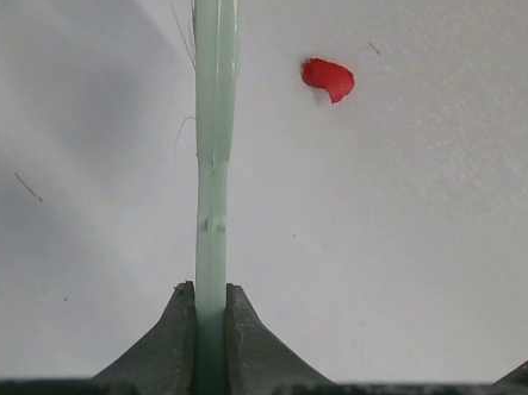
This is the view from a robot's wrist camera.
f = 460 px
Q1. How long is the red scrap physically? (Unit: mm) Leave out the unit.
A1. 33

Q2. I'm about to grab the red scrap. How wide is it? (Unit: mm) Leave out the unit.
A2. 18

